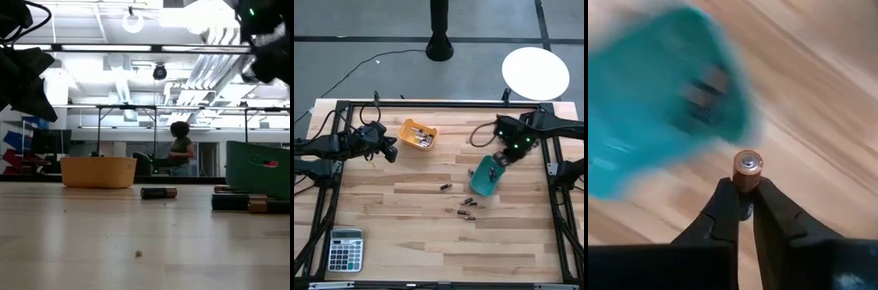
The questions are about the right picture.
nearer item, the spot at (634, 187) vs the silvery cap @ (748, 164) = silvery cap @ (748, 164)
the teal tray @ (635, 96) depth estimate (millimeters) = 231
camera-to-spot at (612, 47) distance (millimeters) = 218
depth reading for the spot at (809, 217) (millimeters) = 72
